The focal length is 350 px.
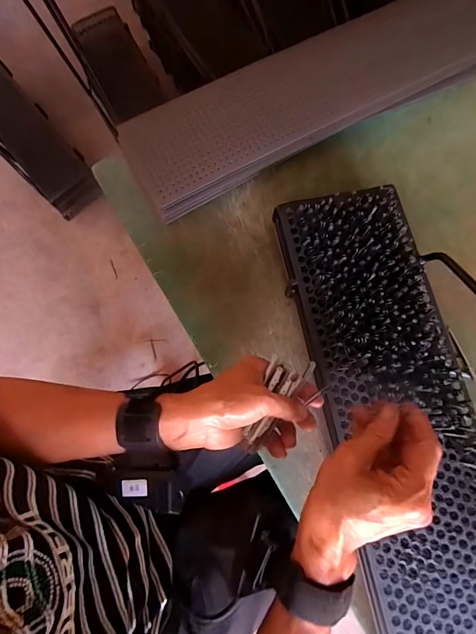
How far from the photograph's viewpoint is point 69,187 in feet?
3.211

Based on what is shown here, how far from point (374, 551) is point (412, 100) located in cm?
57.5

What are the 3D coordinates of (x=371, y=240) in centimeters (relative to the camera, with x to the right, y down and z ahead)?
(14.5, -8.4, 37.1)

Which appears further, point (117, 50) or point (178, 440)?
point (117, 50)

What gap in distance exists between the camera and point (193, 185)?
44.8 centimetres

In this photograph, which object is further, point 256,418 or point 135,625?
point 135,625

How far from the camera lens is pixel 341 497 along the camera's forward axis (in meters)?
0.246

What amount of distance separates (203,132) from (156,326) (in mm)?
669

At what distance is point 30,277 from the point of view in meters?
1.094

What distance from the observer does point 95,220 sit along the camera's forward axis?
3.582 ft

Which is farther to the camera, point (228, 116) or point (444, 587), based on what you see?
point (228, 116)

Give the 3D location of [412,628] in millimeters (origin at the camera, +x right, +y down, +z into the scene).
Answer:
(154, 271, 312)

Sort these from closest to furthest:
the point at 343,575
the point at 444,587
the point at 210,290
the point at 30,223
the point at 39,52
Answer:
the point at 343,575, the point at 444,587, the point at 210,290, the point at 30,223, the point at 39,52

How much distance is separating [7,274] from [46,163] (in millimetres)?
355

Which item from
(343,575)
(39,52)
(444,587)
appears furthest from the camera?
(39,52)

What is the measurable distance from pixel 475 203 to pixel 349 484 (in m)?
0.431

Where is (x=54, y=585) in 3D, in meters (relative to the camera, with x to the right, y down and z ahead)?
(-0.117, 0.172, 0.242)

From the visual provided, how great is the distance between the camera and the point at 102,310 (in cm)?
105.7

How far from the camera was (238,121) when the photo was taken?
45.6 cm

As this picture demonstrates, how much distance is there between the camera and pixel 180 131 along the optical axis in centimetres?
46.3

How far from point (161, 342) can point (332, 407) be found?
2.446ft

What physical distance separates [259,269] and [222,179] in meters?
0.127

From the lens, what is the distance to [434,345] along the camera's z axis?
1.128 feet
